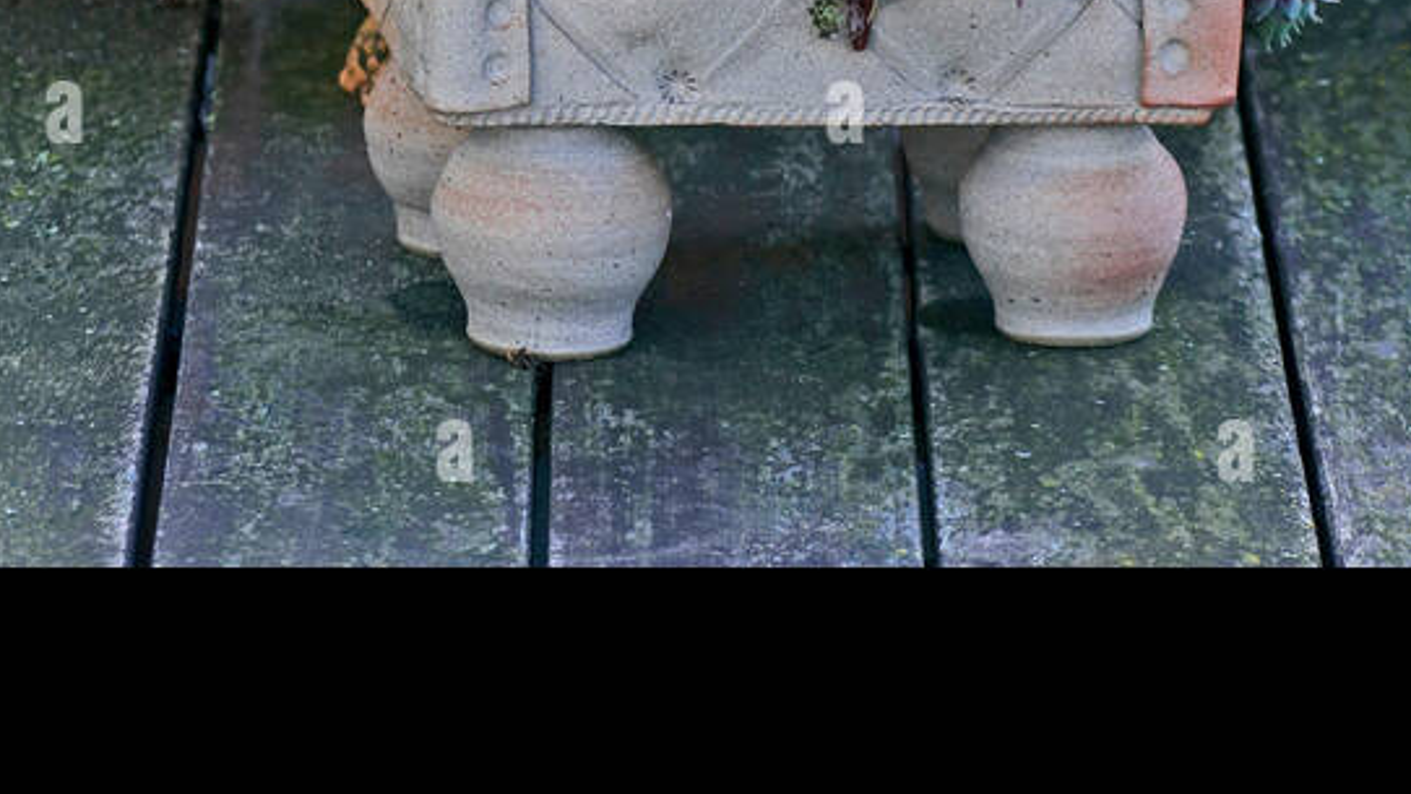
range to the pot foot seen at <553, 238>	1.229 meters.
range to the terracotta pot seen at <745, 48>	1.213 meters.
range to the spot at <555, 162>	1.228 meters.
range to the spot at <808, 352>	1.259 meters.
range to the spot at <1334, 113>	1.359 meters.
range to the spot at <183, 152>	1.320 meters.
